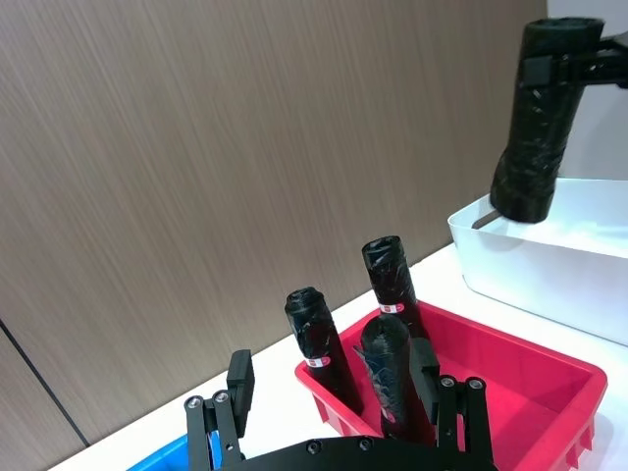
(1) Camera-to-spot at pixel (241, 335) range in cm? Leave out the unit.
Solution: 58.6
(2) I'd like the distance from the camera to the spot at pixel (137, 401). In cm, please. Leave out the unit.
Solution: 53.1
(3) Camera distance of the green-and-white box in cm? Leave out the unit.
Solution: No green-and-white box in view
(4) Give a pixel on a white box, and its distance along the optical axis in cm.
Solution: (529, 264), 46.3 centimetres
